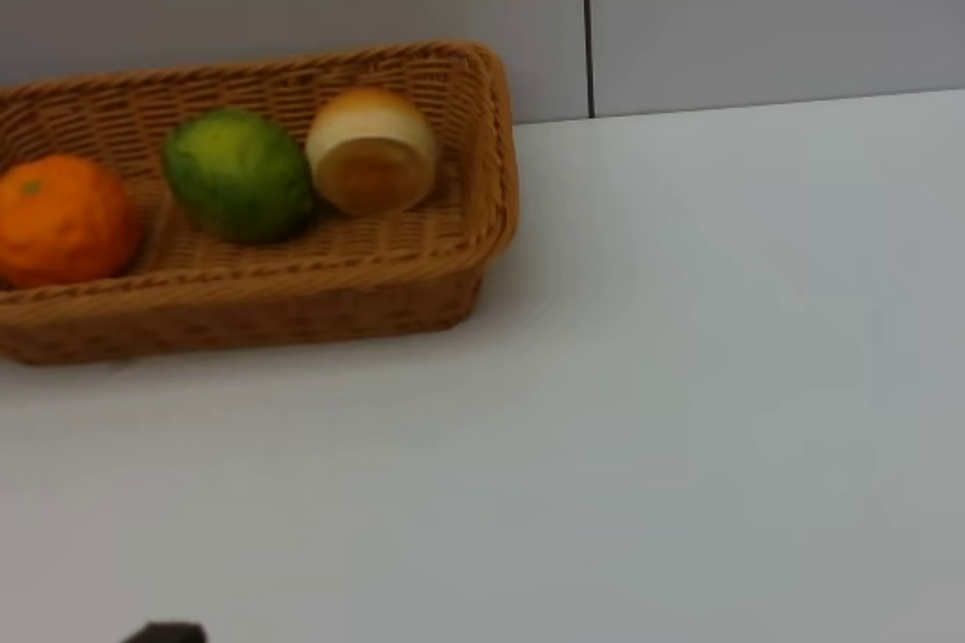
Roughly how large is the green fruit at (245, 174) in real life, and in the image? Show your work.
Real size ≈ 6.7 cm
Endpoints: (183, 205), (299, 148)
Size in the image = √((299 − 183)² + (205 − 148)²) = 129 px
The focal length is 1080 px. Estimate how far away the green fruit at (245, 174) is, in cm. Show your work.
Depth = focal length × real size ÷ size in the image = 1080 × 6.7 ÷ 129 = 56.1 cm
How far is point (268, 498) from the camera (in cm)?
47.9
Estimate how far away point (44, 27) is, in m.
0.619
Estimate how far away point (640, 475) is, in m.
0.475
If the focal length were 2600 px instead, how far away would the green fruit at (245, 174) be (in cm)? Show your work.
Depth = focal length × real size ÷ size in the image = 2600 × 6.7 ÷ 129 = 135.0 cm
